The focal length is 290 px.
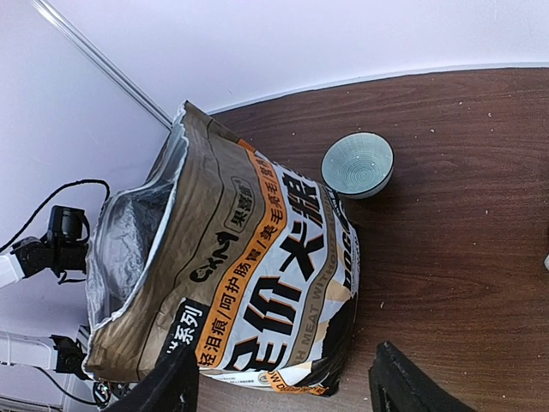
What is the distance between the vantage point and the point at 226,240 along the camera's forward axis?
168 mm

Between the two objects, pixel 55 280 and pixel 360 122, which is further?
pixel 55 280

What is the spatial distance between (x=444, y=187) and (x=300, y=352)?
323 mm

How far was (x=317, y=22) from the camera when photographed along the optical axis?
1.673ft

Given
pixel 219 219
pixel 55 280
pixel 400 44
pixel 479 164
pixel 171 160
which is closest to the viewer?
pixel 219 219

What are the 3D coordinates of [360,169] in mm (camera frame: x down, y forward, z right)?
(-53, 440, 128)

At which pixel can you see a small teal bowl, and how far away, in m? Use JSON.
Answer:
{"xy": [358, 164], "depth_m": 0.445}

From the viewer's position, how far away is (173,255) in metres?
0.15

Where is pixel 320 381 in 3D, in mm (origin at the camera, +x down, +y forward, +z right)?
(190, 270, 45)

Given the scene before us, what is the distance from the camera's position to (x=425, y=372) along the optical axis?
0.929ft

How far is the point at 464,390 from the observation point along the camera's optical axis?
0.806 feet

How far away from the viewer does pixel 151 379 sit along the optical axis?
0.218 ft

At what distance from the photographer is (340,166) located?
1.476 ft

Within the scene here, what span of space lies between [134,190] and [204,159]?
90mm

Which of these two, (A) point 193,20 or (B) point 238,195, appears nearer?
(B) point 238,195

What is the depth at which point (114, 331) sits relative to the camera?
0.14 meters

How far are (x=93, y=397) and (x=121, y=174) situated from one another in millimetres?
647

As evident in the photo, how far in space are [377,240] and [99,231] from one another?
34.9cm
